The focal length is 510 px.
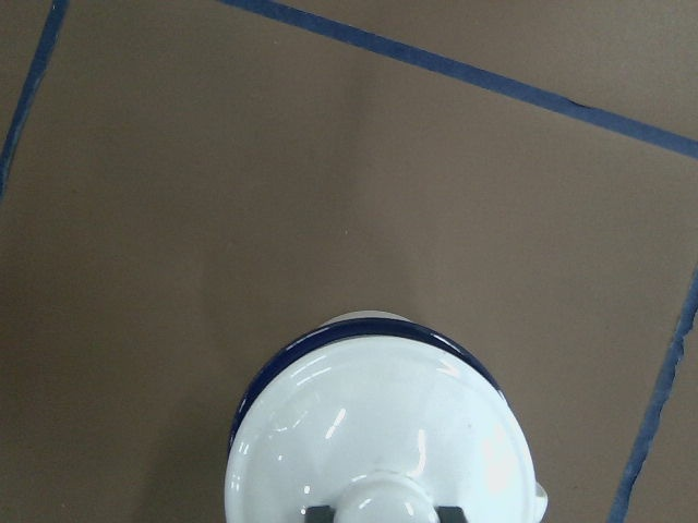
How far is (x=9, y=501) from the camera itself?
29.2 cm

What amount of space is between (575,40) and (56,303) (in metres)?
0.331

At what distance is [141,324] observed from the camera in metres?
0.291

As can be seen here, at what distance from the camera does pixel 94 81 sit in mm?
292

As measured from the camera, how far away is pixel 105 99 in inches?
11.48

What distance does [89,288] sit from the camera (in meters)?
0.292

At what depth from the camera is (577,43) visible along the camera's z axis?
11.20 inches

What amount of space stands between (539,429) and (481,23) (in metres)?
0.232

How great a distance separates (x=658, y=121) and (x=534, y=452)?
19.9 centimetres

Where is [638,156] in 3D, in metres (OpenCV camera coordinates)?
(0.162, -0.061, 0.284)

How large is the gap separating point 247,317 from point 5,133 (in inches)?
6.95

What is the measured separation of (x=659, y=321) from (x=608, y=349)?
0.033 meters

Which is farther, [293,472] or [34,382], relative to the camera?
[34,382]

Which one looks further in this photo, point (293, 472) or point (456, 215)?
point (456, 215)

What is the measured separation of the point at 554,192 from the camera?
28.5cm

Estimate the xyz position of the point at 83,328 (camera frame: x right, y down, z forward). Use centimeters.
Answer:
(-15.3, 3.7, 29.2)

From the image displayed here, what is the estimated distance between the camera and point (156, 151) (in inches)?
11.44

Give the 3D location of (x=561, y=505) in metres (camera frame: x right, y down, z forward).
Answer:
(0.119, 0.136, 0.285)

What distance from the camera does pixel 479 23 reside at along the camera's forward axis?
28.6 cm

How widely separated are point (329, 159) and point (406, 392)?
16.6 centimetres
